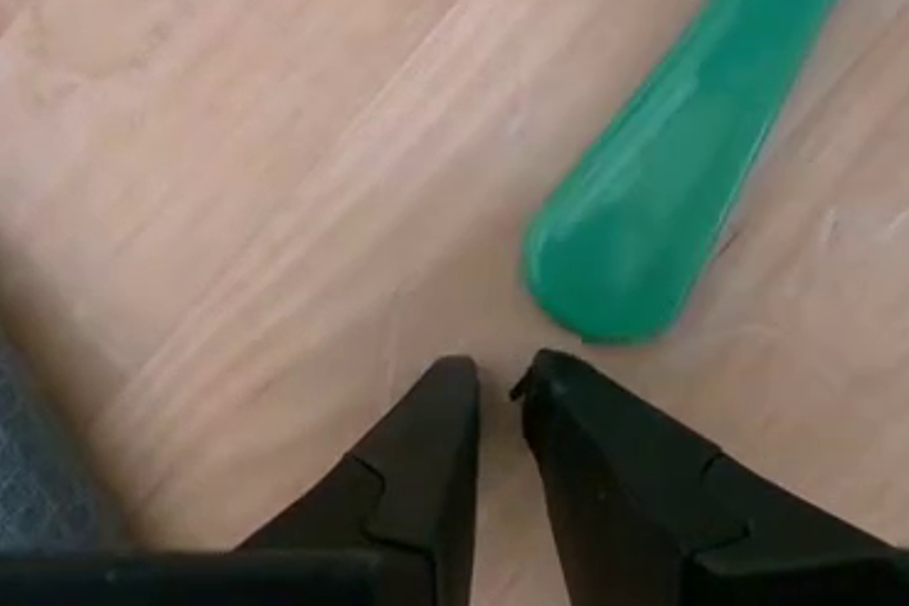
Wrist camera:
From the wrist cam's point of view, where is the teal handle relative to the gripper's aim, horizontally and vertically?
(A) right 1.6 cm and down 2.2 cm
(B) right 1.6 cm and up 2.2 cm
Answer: (B)
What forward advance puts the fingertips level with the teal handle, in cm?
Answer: 0.5 cm
